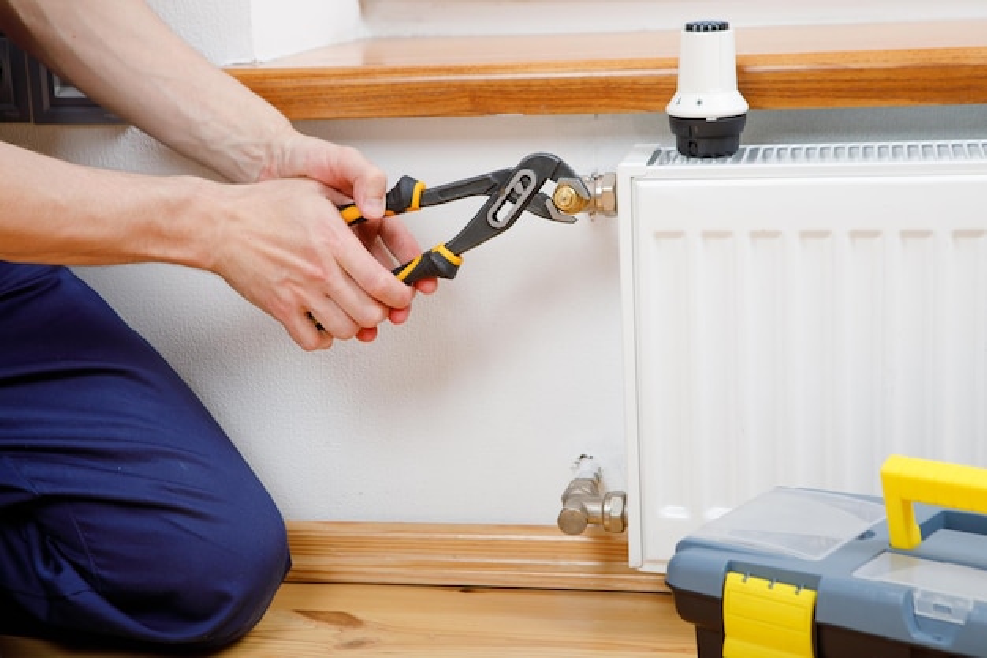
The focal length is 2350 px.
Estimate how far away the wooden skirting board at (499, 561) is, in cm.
180.6
